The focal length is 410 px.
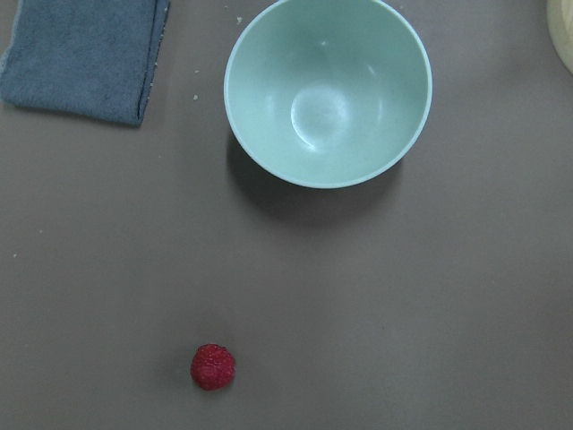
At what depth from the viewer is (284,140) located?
0.31 m

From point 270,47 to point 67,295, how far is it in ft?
0.81

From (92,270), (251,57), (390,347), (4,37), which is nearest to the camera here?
(251,57)

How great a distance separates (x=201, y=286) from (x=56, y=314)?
0.392 ft

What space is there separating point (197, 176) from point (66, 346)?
16.8 cm

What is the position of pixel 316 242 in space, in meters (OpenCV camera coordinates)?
(0.022, 0.022, 0.317)

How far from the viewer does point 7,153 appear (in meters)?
0.34

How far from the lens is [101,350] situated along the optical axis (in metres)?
0.32

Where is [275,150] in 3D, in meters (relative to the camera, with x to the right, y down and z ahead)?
(-0.009, -0.045, 0.297)

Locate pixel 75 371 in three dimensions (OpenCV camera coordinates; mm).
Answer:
(-166, 123, 323)

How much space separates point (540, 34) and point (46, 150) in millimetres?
403

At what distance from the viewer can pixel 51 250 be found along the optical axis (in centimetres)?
33.3

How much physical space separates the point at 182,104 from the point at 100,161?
81mm

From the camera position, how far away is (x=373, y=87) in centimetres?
31.0

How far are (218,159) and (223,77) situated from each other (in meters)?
0.07

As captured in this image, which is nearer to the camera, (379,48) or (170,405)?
(379,48)

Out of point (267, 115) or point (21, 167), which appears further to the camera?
point (21, 167)

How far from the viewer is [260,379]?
1.022 feet

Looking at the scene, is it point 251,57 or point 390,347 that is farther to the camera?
point 390,347

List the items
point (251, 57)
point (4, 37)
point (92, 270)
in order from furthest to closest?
point (4, 37) → point (92, 270) → point (251, 57)

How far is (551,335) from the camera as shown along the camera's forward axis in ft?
0.98

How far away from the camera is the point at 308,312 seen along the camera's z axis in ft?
1.03

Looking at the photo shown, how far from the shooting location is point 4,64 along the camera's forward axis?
335 mm
